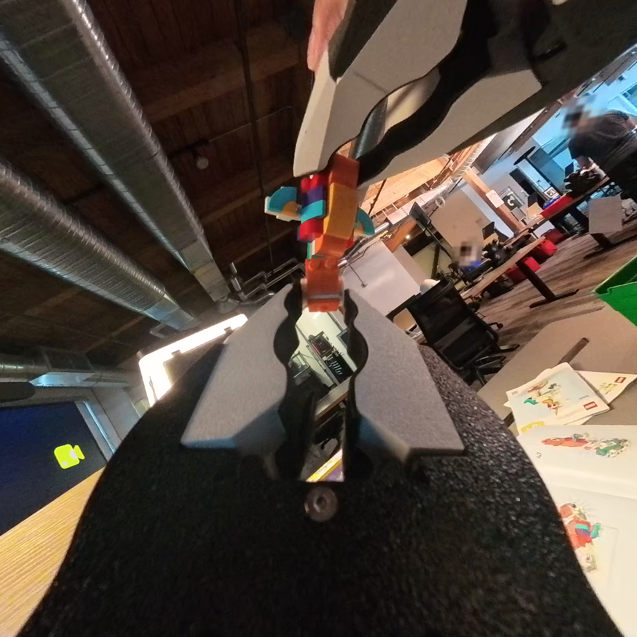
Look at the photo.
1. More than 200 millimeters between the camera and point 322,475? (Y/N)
Y
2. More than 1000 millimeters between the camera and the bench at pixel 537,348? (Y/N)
N
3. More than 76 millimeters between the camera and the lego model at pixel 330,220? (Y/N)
Y
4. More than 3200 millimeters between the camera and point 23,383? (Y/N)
N
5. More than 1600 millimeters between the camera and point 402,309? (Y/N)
Y
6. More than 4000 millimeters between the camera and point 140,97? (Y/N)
N
